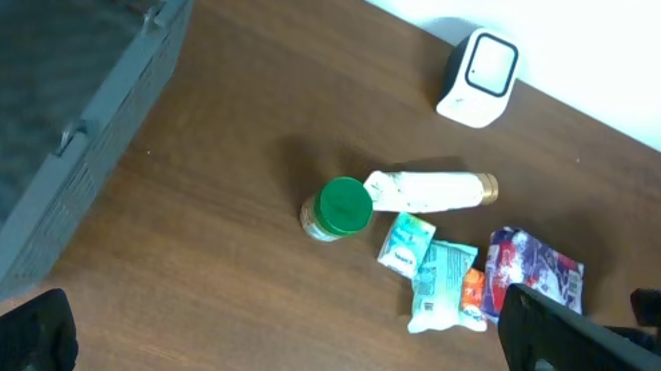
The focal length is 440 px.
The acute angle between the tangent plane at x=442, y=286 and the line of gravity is 76°.
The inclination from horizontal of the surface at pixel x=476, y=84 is 14°.
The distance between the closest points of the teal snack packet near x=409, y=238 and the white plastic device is 7 inches.
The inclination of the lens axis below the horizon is 64°.
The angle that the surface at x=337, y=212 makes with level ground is 2°.
